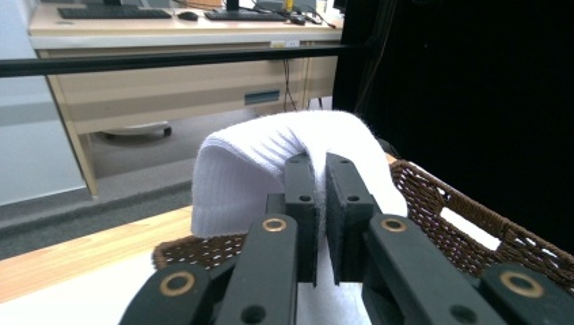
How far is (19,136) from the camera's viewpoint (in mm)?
1132

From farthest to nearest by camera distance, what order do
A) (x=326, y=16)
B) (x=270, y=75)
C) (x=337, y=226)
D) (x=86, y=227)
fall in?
(x=326, y=16)
(x=270, y=75)
(x=86, y=227)
(x=337, y=226)

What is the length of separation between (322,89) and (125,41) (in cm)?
109.5

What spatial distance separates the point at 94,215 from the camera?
4.254ft

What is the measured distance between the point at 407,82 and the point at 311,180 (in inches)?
63.48

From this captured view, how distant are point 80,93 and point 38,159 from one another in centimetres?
33.0

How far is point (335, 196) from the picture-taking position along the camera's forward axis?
8.5 centimetres

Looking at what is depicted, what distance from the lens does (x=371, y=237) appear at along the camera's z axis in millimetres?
70

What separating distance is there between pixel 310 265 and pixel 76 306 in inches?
15.73

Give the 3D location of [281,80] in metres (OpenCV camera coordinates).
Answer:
(-0.031, -0.455, 1.647)

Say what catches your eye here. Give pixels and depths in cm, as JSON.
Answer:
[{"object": "white sock", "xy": [270, 167], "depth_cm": 11.8}]

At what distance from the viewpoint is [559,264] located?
33.9cm

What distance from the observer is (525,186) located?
1.113m

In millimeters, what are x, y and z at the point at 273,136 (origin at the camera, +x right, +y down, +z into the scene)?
(-6, -11, 127)

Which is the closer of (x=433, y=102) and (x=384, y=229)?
(x=384, y=229)

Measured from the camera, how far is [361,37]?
145.8 centimetres

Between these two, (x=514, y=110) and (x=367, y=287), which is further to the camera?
(x=514, y=110)

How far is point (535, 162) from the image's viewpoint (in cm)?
107.6
